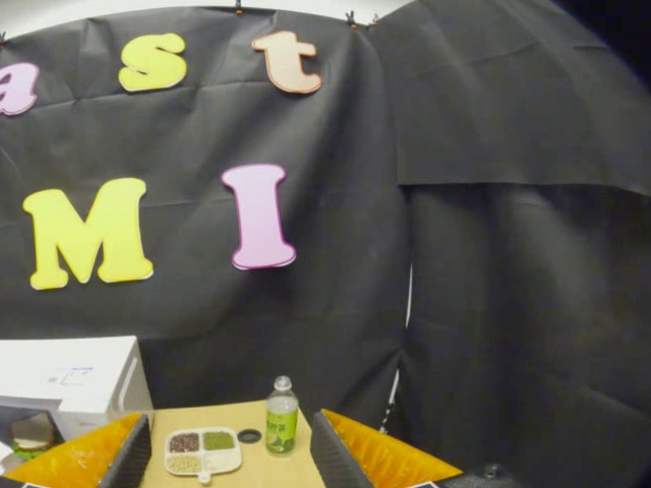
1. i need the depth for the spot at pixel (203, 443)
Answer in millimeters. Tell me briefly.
The estimated depth of the spot at pixel (203, 443) from the camera is 534 mm.
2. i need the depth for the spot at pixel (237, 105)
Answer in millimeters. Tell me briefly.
The estimated depth of the spot at pixel (237, 105) from the camera is 833 mm.
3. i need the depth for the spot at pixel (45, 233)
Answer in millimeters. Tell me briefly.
The estimated depth of the spot at pixel (45, 233) from the camera is 628 mm.
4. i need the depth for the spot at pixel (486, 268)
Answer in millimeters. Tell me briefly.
The estimated depth of the spot at pixel (486, 268) from the camera is 746 mm.
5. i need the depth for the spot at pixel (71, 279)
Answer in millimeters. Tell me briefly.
The estimated depth of the spot at pixel (71, 279) from the camera is 670 mm.
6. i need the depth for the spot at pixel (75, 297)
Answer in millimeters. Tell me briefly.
The estimated depth of the spot at pixel (75, 297) from the camera is 669 mm.
